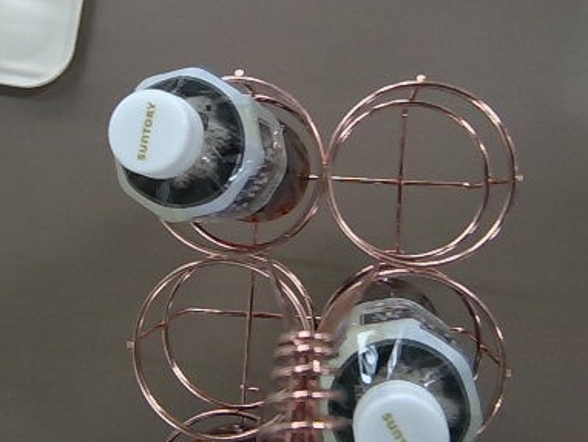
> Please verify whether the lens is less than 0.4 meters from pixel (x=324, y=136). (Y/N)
N
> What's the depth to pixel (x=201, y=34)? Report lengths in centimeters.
54.8
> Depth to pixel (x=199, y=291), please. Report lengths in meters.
0.539
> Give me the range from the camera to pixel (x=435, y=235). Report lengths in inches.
22.0
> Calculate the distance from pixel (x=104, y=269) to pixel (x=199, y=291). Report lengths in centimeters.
7.4
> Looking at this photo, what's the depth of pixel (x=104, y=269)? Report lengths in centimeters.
53.3
